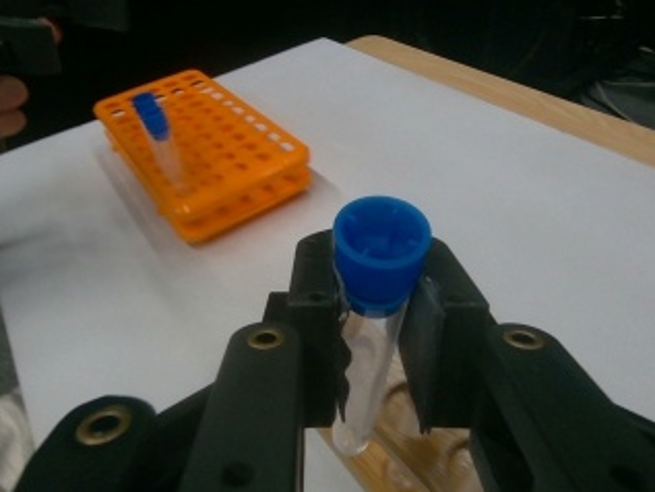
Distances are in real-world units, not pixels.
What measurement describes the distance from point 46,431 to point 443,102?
471 millimetres

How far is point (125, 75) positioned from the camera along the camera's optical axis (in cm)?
102.4

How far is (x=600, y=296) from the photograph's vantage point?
0.298m

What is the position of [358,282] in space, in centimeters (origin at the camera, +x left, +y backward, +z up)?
(-0.5, -7.6, -0.6)

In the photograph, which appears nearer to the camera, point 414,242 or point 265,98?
point 414,242

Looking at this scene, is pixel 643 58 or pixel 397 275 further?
pixel 643 58

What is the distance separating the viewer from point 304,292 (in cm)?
7.6

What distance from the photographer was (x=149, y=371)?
287mm

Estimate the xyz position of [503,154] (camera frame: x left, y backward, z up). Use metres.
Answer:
(-0.166, -0.425, 0.087)

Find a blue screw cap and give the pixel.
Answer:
[379,251]

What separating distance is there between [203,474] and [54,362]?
0.309 metres

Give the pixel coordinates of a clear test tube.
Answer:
[372, 340]

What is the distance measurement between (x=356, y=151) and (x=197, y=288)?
212 millimetres

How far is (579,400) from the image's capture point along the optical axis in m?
0.057

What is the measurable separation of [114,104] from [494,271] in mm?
418

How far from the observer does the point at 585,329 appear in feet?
0.920

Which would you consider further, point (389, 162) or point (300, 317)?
point (389, 162)

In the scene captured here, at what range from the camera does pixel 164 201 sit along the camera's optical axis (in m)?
0.343

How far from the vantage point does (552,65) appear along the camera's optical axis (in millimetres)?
1498
